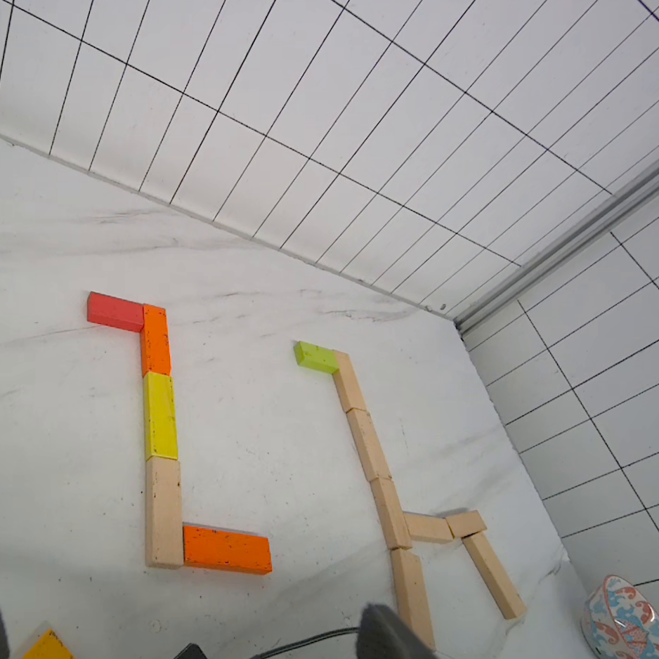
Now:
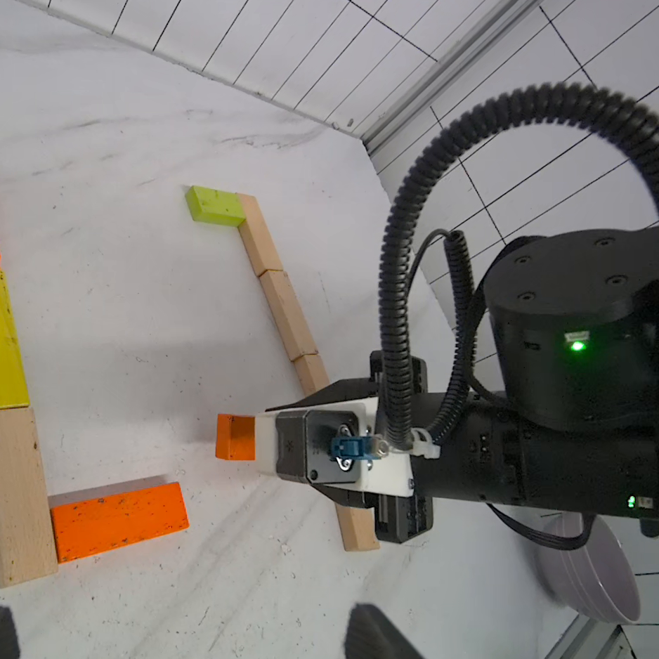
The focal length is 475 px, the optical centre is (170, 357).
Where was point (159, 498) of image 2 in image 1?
[252, 543]
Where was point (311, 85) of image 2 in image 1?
[405, 277]
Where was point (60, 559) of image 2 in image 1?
[184, 559]
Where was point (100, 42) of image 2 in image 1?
[244, 243]
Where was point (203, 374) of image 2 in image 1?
[294, 473]
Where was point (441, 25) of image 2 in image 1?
[520, 241]
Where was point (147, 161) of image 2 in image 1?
[268, 321]
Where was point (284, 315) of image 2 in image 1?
[364, 444]
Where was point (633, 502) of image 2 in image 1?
moved
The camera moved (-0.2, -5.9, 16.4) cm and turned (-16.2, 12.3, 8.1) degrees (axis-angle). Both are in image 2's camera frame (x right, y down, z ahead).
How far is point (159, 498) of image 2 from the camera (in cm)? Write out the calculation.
Same point in image 1: (252, 543)
Lens distortion: small, but non-square pixels can throw off triangulation
Depth ≈ 30.9 cm
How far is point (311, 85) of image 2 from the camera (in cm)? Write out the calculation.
Same point in image 1: (405, 277)
Lens distortion: small, but non-square pixels can throw off triangulation
Depth ≈ 68.7 cm
